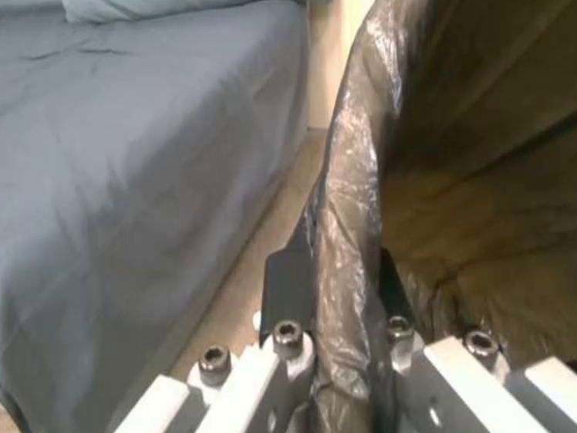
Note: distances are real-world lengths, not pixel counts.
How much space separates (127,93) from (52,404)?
1.100 feet

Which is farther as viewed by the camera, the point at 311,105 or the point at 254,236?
the point at 311,105

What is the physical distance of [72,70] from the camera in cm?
67.3

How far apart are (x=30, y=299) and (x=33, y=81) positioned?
0.452 m

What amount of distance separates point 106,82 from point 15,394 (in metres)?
0.393

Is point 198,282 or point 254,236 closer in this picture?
point 198,282

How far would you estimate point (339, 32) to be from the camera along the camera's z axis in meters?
0.922

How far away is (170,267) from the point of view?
0.493 meters

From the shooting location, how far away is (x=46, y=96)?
602 mm

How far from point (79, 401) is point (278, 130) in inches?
19.15

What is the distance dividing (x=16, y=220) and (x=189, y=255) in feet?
0.677

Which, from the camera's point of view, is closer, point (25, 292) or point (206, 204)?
point (25, 292)

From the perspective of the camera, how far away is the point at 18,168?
443mm

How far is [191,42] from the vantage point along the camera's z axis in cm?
68.6

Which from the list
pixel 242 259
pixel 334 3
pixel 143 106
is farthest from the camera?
pixel 334 3

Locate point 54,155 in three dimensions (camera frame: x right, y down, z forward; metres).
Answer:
(-0.278, -0.054, 0.454)

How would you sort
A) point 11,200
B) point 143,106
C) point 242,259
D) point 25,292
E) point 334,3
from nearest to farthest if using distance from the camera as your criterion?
point 25,292, point 11,200, point 143,106, point 242,259, point 334,3

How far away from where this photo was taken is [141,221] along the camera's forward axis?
443 millimetres

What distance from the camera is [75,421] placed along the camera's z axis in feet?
1.249

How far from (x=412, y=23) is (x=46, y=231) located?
364 mm

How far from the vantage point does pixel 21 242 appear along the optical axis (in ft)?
1.143

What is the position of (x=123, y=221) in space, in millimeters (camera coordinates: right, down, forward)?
(-181, 4, 420)

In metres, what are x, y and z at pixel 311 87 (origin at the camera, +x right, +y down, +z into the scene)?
(0.062, -0.255, 1.020)
